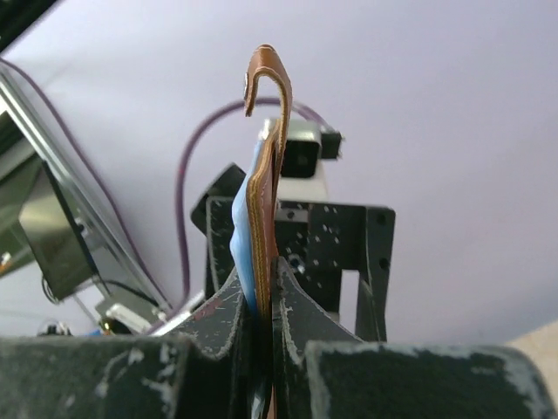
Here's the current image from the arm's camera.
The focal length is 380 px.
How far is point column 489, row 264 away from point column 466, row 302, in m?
roughly 0.082 m
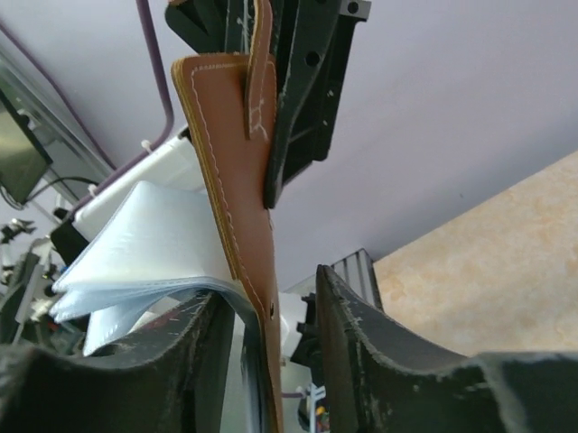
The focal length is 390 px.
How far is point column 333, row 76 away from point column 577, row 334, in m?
roughly 0.396 m
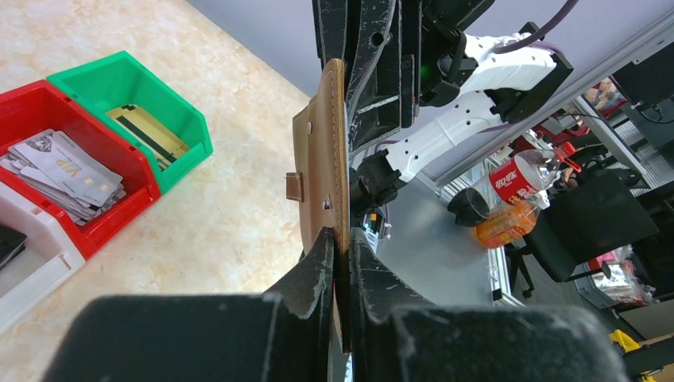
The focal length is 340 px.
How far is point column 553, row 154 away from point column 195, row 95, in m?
roughly 0.787 m
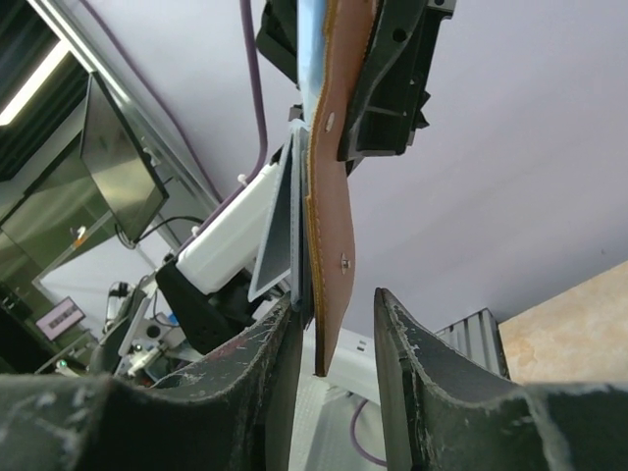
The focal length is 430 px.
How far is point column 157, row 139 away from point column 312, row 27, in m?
roughly 0.712 m
